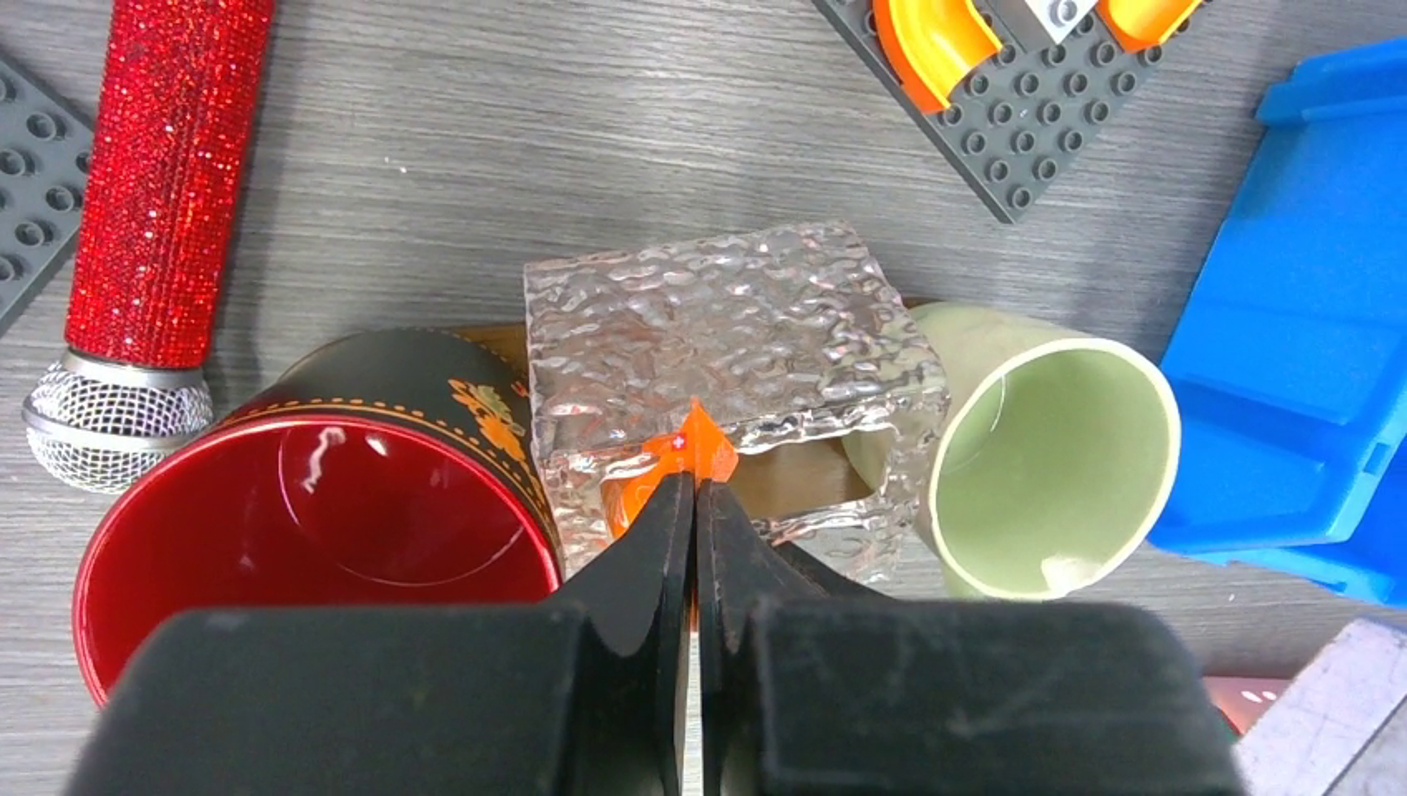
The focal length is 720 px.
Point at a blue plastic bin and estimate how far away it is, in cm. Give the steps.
Pixel: (1286, 349)
Opposite edges: (1279, 85), (1279, 567)
Apparent size = 567 − 85 = 482 px
Physical size ≈ 21.2 cm
Depth = focal length × physical size / apparent size = 720 × 21.2 / 482 = 31.7 cm
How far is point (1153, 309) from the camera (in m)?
0.34
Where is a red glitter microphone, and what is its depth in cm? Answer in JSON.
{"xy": [120, 398], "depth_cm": 22.6}
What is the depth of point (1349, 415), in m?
0.26
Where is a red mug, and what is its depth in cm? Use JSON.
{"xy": [354, 498], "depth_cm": 26.0}
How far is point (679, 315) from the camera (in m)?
0.19
